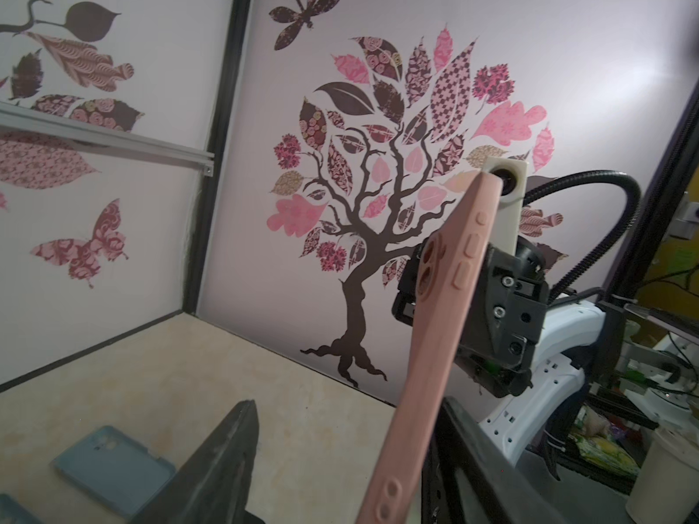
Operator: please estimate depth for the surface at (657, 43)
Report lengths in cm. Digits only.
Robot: 60.9
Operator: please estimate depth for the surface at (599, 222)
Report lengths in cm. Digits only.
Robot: 67.2
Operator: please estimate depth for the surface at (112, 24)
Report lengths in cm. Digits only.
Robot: 51.0
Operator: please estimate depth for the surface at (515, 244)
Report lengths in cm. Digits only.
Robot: 23.0
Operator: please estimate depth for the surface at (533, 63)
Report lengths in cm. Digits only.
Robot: 66.2
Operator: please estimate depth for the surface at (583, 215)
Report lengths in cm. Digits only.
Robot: 67.6
